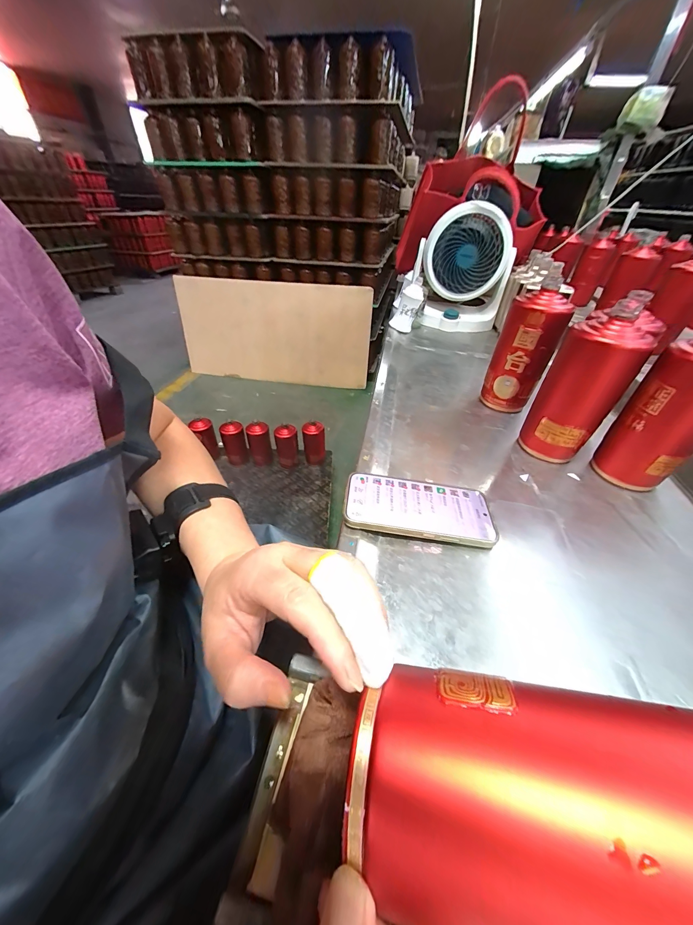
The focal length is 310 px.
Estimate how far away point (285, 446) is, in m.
1.13
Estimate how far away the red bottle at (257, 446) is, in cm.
117.5
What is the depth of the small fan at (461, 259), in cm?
79.4
